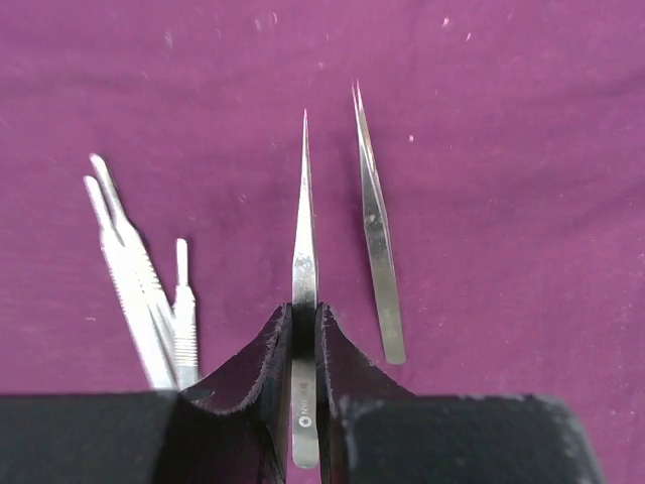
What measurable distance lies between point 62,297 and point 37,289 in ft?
0.040

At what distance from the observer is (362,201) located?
0.177m

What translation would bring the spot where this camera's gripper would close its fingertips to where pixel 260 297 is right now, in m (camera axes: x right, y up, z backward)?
(-0.025, -0.001, -0.041)

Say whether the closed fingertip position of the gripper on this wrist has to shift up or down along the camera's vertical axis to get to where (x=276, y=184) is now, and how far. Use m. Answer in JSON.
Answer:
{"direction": "up", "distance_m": 0.052}

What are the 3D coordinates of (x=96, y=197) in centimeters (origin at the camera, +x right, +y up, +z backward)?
(-10.5, 2.2, -17.5)

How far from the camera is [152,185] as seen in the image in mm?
175

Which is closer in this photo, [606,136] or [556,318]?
[606,136]

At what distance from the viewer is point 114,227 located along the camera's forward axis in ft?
0.587

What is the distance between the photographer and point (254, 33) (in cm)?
15.9

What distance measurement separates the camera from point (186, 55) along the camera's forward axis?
16.1 centimetres

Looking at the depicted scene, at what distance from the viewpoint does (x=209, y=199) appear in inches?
6.95

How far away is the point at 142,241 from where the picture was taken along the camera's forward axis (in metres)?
0.181

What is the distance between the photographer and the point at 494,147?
0.172 m

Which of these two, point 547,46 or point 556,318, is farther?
point 556,318

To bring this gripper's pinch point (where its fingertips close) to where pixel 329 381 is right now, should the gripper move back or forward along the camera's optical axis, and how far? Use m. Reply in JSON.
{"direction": "back", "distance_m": 0.068}

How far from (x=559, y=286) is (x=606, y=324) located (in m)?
0.034

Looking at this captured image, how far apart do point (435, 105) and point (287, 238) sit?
0.087m

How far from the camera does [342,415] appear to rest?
0.040 meters

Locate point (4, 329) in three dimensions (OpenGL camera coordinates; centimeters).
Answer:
(-16.0, -4.1, -19.1)

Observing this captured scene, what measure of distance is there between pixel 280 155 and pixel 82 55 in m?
0.091

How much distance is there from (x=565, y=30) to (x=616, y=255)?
10.5 cm

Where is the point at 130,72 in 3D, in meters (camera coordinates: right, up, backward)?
(-0.083, 0.072, -0.163)

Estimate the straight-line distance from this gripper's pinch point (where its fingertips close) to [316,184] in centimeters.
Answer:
5.8

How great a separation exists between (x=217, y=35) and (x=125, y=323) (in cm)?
13.9
